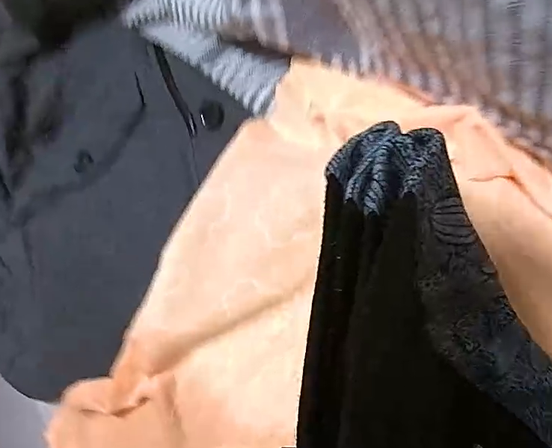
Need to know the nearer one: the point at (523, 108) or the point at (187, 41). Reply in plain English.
The point at (523, 108), I think.

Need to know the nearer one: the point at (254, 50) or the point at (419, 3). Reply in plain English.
The point at (419, 3), I think.

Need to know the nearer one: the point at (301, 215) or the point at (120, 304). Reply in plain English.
The point at (301, 215), I think.

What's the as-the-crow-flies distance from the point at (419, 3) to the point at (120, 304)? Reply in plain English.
approx 29.6 cm

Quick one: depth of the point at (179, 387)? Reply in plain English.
31.0 cm.

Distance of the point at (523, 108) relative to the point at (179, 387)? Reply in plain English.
Best guess: 28.3 cm.

